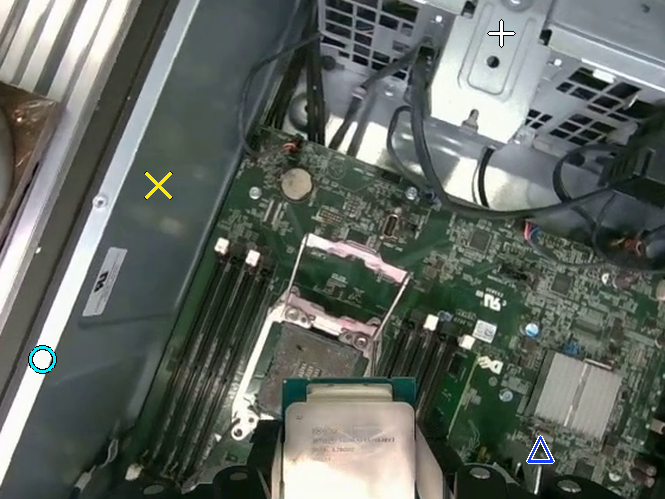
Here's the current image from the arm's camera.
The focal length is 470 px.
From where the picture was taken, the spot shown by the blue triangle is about 29 cm away.
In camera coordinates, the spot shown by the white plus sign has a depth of 23 cm.
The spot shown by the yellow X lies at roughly 21 cm from the camera.
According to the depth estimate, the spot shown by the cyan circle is 15 cm from the camera.
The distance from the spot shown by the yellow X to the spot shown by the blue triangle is 27 cm.
